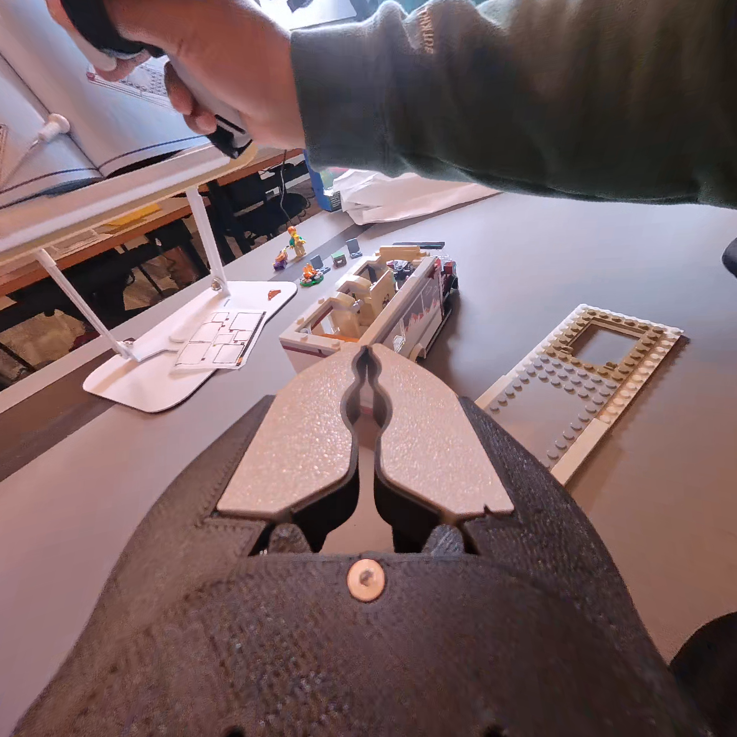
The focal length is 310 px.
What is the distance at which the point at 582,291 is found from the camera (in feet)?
0.87

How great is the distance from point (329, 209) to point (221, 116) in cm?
43.2

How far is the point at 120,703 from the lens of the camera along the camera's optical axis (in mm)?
38

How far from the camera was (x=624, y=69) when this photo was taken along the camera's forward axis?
0.478 feet

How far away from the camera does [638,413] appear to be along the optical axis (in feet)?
0.58

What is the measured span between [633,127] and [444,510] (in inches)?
8.38

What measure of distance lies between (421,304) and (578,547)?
0.598ft

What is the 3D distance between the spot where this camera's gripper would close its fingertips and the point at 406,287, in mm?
79

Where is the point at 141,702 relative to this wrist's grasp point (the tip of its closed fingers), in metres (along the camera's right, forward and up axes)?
(-0.028, -0.106, -0.050)

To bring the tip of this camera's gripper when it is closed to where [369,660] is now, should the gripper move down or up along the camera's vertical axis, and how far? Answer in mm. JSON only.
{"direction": "down", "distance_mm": 48}

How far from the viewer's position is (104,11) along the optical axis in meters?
0.16

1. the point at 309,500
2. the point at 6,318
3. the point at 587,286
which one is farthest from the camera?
the point at 6,318

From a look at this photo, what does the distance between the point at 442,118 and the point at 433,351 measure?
151 millimetres

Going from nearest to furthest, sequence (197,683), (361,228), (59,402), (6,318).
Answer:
(197,683), (59,402), (361,228), (6,318)

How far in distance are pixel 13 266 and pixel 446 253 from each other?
1728 mm

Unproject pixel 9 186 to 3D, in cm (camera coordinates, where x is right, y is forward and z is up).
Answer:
(-22.2, 19.1, 11.3)

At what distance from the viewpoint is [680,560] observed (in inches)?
4.99

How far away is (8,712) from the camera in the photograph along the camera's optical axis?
0.14m

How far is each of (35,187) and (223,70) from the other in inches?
5.58

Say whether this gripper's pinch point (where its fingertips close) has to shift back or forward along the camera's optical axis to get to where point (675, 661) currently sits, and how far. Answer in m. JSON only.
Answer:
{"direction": "back", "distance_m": 0.038}

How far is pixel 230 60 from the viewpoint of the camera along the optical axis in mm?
182

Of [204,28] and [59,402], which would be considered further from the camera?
[59,402]

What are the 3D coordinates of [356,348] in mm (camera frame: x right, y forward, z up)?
(-5, 120, 8)

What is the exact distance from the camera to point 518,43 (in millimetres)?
155

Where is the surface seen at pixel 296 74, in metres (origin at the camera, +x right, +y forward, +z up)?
(-0.043, 0.182, 0.173)

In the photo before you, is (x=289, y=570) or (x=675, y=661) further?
(x=675, y=661)

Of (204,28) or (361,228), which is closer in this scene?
(204,28)
